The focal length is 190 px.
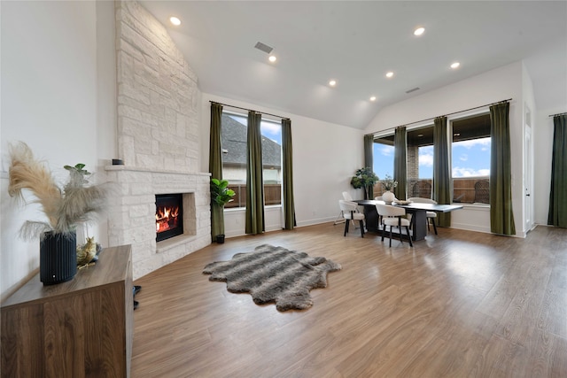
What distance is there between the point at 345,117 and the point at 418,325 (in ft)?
19.4

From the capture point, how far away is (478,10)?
9.18ft

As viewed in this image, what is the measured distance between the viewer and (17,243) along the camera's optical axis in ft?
3.53

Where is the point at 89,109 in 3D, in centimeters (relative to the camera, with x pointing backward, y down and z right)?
(-213, -89, -215)

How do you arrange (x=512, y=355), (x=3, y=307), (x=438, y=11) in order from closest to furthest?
(x=3, y=307) < (x=512, y=355) < (x=438, y=11)

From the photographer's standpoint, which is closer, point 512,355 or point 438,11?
point 512,355

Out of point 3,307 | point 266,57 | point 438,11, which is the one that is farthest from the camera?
point 266,57

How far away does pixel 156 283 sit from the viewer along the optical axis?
2375 millimetres

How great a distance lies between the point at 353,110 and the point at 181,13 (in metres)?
4.98

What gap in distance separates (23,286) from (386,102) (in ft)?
24.8

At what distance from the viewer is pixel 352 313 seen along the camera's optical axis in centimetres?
177

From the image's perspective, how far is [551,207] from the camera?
16.2 ft

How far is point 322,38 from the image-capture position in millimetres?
3324

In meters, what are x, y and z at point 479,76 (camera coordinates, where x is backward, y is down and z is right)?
(-4.46, -2.62, 4.57)

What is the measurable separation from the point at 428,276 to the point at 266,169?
404 centimetres

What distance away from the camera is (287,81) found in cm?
457

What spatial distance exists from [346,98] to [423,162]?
2951 mm

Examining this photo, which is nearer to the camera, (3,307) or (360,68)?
(3,307)

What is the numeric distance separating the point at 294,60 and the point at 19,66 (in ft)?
12.5

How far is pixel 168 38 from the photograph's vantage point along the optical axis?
314 centimetres

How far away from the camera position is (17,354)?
0.85m

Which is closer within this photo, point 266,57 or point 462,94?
point 266,57

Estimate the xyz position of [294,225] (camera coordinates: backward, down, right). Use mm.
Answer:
(-5441, 1031, 314)
